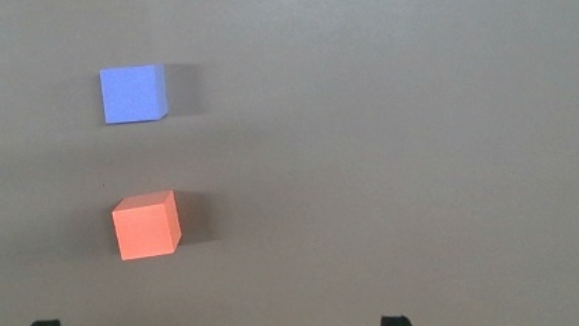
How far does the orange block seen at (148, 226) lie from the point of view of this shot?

61.7 centimetres

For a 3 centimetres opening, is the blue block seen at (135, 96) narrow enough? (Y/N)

N

